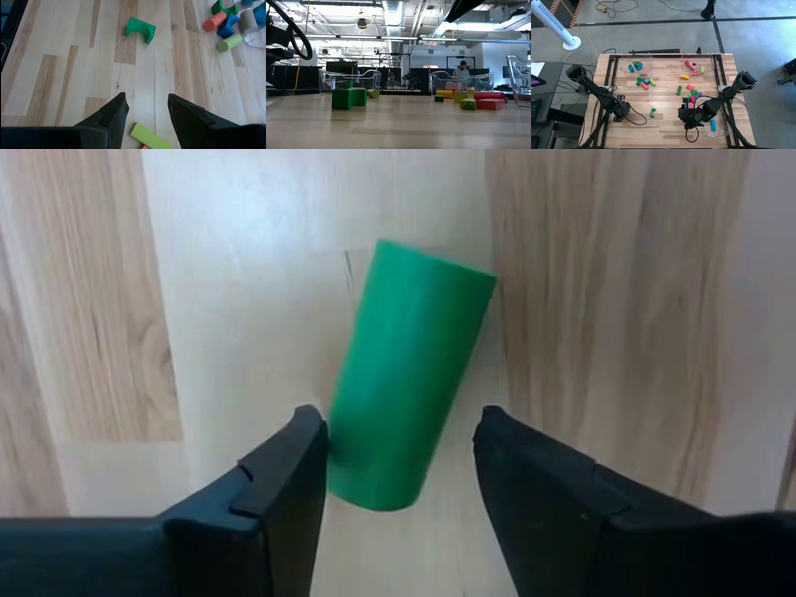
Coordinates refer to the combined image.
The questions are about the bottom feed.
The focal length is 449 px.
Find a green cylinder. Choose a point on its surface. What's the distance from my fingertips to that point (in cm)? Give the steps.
Where the fingertips would meet: pixel (399, 431), depth ~ 11.0 cm
Green cylinder: pixel (407, 373), depth ~ 9.9 cm
Forward = object depth - fingertip depth = 9.9 - 11.0 = -1.1 cm
Right of the fingertips ~ 0.1 cm
Down from the fingertips ~ -1.4 cm
Total distance = sqrt(forward**2 + right**2 + down**2) = sqrt((-1.1)**2 + 0.1**2 + (-1.4)**2) = 1.8 cm
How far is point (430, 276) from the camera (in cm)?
9.4
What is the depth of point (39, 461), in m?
0.142
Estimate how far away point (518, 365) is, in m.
0.125
